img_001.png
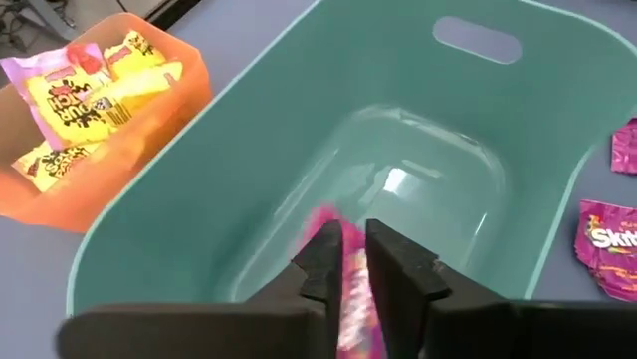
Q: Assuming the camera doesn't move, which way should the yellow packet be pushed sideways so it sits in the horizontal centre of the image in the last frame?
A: right
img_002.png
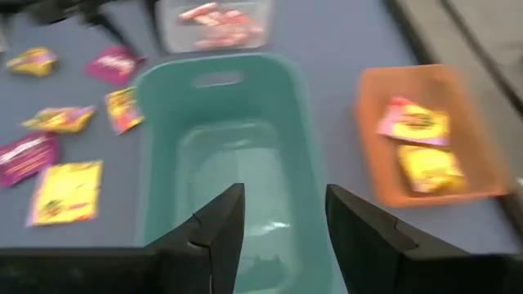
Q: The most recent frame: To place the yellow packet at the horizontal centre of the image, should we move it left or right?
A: left
